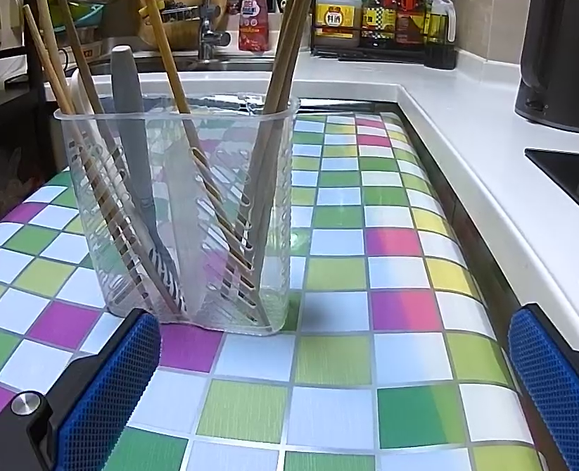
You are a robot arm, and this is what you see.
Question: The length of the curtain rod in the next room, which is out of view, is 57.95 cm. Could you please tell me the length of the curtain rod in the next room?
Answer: The curtain rod is 57.95 cm long.

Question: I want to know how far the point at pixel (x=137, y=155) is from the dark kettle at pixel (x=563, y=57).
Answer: 61.9cm

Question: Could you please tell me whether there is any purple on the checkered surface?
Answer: Yes, some of the squares are purple.

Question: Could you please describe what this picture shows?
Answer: A clear plastic holder with chopsticks and other utensils stands on a colourful checkered surface in a kitchen, between two blue-padded gripper fingers, with a white counter, a sink and bottles behind it.

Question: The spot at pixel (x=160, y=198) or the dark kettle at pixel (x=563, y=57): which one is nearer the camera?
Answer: the spot at pixel (x=160, y=198)

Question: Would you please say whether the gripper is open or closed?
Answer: It is open.

